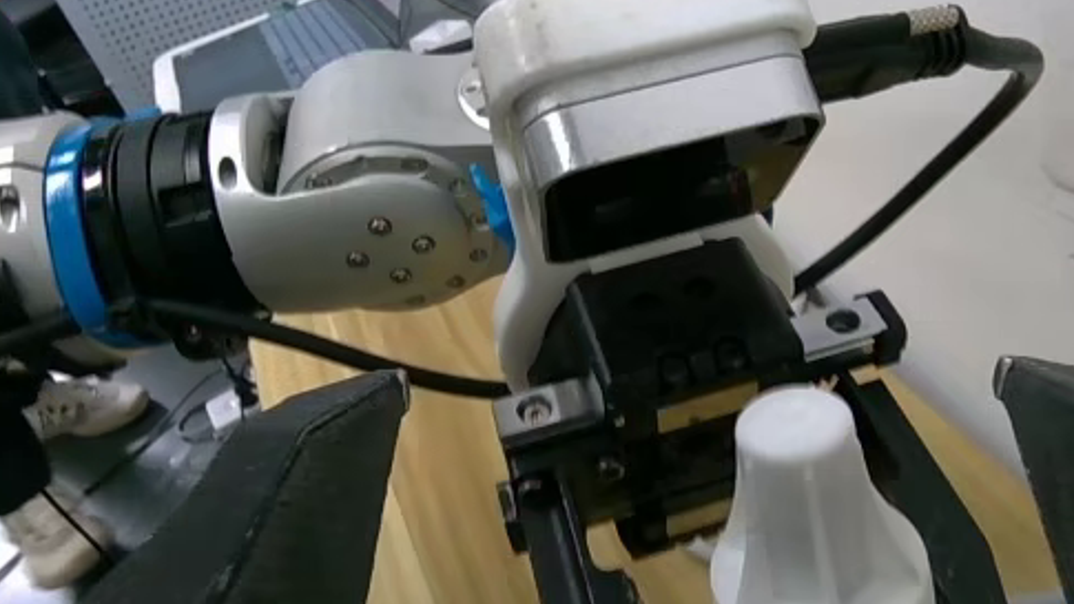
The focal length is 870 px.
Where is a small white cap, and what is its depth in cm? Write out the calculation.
Location: (820, 574)
Edge pixels: (714, 592), (926, 555)
Span in pixels = sqrt((926 - 714)^2 + (592 - 555)^2) = 215 px
Real span: about 2.5 cm
Depth = focal length * real span / span in pixels = 870 * 2.5 / 215 = 10.1 cm
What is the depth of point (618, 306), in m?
0.156
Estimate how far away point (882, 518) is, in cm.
9.9
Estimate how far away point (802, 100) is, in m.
0.126
